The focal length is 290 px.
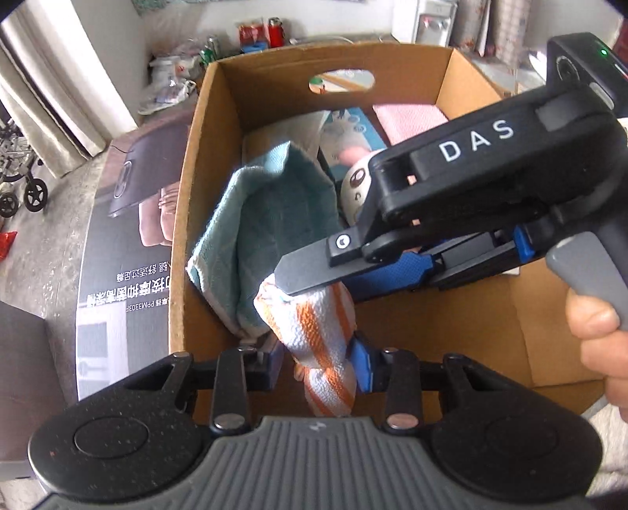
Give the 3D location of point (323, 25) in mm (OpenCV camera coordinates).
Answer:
(37, -1417, 1281)

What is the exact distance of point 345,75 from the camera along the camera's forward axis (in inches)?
11.55

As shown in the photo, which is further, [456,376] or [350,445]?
[456,376]

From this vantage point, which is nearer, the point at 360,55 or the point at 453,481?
the point at 453,481

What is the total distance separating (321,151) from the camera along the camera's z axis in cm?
27.7

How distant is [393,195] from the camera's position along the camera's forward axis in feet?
0.25

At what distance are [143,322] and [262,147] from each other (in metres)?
0.24

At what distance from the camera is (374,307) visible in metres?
0.22

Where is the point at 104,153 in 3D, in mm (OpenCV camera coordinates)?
(-1047, -562, 1079)

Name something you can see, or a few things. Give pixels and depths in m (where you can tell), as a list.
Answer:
- open cardboard box [255,86]: 0.282 m
- orange-and-white striped towel [318,326]
- light-blue product carton [349,130]: 0.288 m
- printed flat carton [130,243]: 0.335 m
- teal checked towel [275,220]
- folded pink cloth [408,120]: 0.288 m

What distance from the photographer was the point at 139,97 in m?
1.09

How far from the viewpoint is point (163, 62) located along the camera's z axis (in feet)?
3.66

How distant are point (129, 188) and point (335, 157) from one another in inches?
12.88

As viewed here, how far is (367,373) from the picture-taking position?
101 mm

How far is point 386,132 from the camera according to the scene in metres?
0.29

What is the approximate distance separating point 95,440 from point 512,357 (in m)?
0.26

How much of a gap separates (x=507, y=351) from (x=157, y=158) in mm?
519

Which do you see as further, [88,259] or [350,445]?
[88,259]
